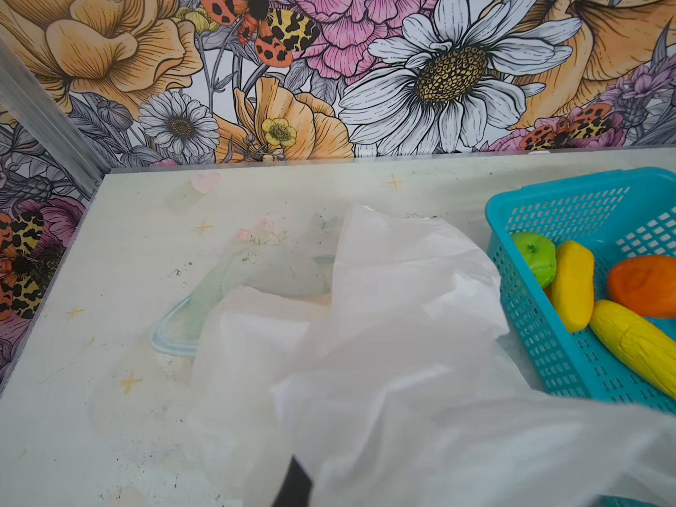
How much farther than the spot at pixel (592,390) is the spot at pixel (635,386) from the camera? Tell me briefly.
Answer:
Estimated 102 millimetres.
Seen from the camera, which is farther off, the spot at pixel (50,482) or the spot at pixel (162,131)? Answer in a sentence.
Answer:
The spot at pixel (162,131) is farther.
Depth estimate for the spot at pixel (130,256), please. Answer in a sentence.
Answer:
The depth is 426 millimetres.
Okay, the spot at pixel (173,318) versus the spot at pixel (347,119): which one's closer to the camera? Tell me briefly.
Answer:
Looks like the spot at pixel (173,318).
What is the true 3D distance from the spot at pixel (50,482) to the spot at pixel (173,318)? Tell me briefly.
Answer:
185 millimetres or so.
